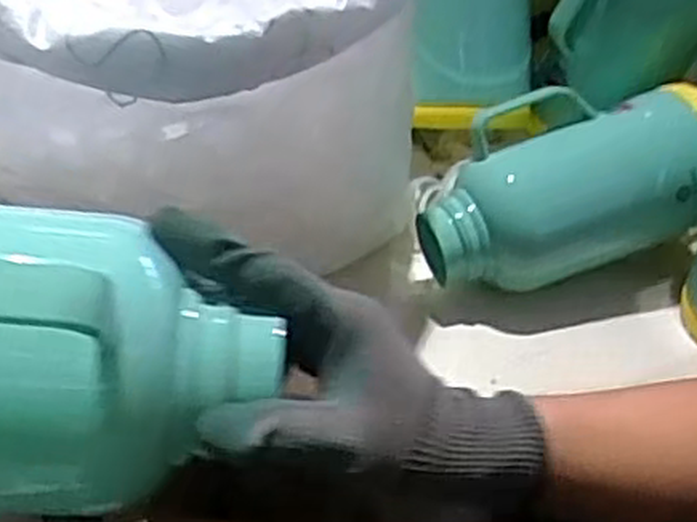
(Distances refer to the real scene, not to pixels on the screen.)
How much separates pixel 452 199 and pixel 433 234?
47 millimetres

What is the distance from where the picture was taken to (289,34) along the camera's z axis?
55.9cm

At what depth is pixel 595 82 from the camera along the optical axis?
0.914m

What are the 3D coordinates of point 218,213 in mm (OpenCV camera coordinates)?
(-100, -36, 697)

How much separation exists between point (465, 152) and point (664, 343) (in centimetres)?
31.2

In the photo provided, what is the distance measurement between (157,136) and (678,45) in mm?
551

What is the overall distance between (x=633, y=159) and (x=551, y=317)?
160 mm

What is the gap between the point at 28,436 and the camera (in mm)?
347

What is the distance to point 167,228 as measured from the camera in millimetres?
368

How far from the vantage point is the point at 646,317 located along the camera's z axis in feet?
2.668

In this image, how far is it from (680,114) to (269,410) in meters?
0.608

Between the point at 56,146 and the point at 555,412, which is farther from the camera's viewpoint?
the point at 56,146

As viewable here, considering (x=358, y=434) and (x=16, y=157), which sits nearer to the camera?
(x=358, y=434)

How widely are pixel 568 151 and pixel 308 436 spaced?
527mm

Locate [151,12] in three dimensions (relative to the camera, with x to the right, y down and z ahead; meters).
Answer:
(-0.151, -0.190, 0.690)

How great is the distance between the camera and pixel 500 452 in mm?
410

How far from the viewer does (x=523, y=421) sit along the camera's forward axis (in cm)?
41.8

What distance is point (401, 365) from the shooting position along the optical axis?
1.316 feet

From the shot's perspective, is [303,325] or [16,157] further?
[16,157]

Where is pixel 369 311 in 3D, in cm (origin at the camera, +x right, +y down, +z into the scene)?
(0.9, 2.3, 40.7)

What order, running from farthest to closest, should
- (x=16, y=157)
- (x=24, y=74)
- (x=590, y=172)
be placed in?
(x=590, y=172), (x=16, y=157), (x=24, y=74)

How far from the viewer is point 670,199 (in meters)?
0.805

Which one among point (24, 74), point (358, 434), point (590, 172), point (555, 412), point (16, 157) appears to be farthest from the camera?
point (590, 172)
